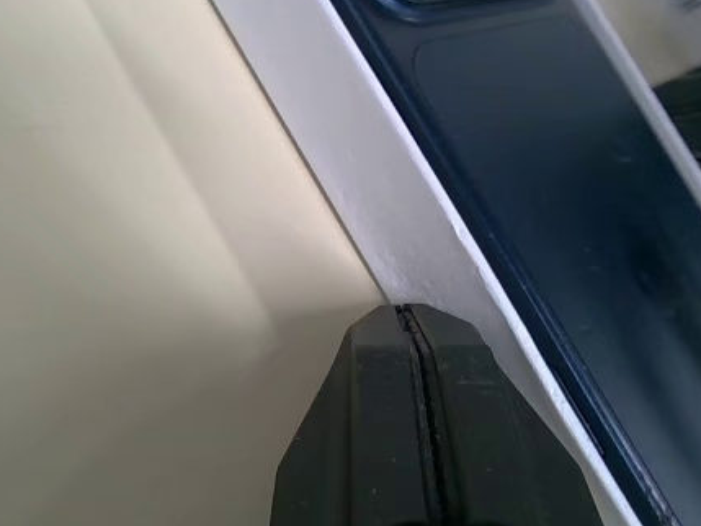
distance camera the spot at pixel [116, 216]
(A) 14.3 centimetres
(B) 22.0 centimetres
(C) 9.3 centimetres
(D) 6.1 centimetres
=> C
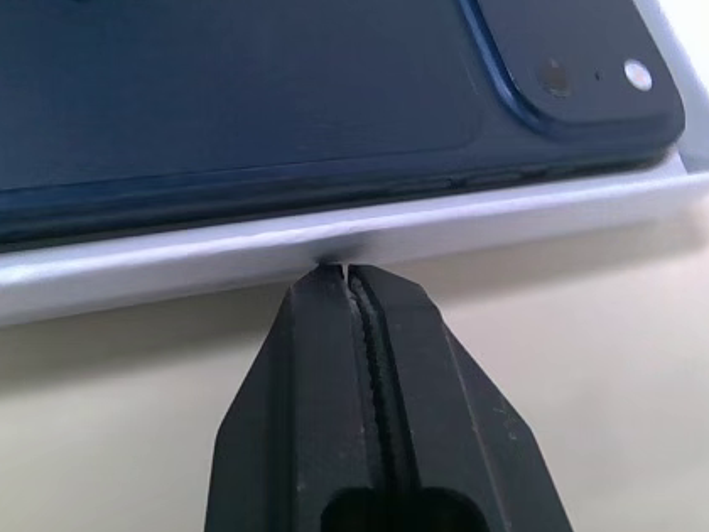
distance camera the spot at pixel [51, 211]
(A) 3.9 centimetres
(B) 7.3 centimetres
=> B
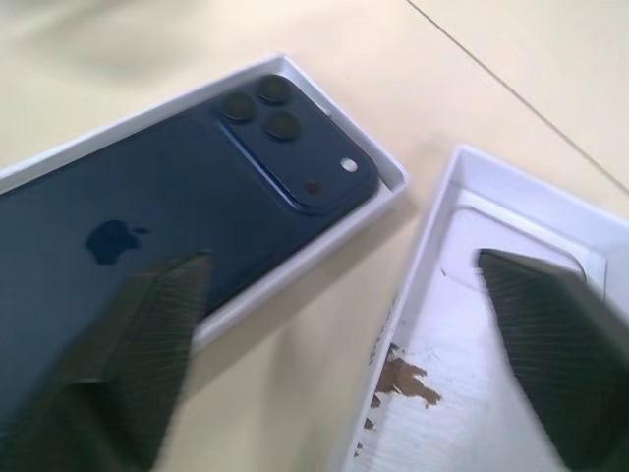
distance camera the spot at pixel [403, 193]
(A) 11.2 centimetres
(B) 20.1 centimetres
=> B
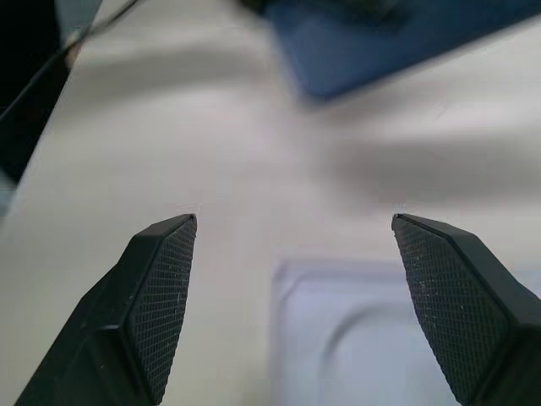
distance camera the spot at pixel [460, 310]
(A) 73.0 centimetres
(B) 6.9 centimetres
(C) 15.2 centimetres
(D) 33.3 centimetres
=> B
